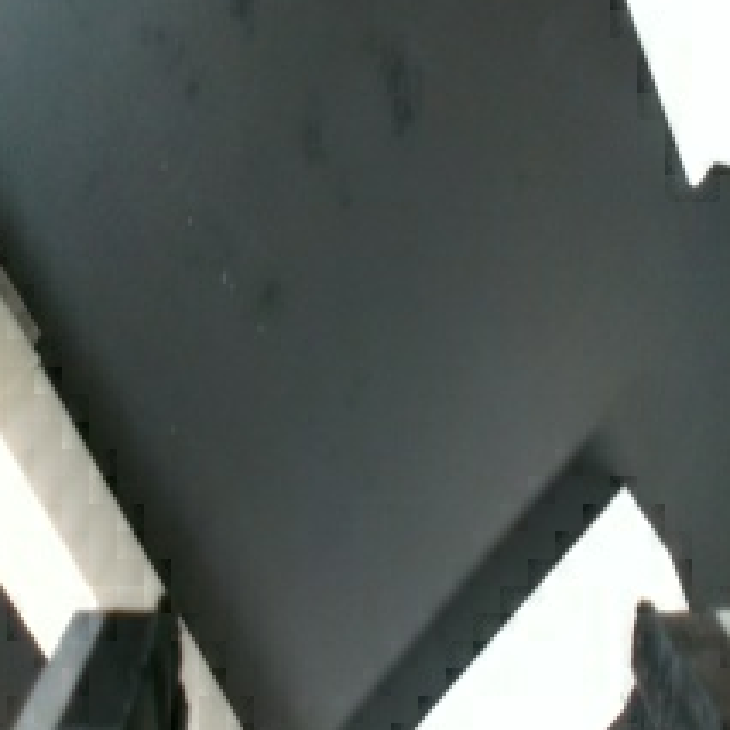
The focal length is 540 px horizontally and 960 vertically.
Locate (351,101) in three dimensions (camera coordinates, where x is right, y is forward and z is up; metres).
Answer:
(-0.005, 0.180, 0.049)

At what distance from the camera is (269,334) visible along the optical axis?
0.192 m

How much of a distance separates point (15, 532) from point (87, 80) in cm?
8.4

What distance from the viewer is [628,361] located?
0.199m

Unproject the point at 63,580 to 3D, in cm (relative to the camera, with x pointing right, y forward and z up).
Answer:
(-9.7, 17.6, -3.9)

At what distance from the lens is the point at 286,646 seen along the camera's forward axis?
21.2 centimetres

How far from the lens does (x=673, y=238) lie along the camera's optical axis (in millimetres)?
192

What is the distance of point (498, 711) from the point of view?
20.0 cm

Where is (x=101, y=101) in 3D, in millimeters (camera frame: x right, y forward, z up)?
(-85, 176, 48)

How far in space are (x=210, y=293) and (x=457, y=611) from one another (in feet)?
0.380

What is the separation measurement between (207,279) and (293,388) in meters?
0.037

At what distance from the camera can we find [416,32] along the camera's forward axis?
177 mm

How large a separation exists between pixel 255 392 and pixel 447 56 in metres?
0.093

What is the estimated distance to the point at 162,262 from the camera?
0.610 feet

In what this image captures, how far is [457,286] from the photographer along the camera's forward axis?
192 millimetres

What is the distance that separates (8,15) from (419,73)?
0.430 ft

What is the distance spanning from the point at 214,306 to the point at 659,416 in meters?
0.165

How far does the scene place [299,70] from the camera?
0.177 metres
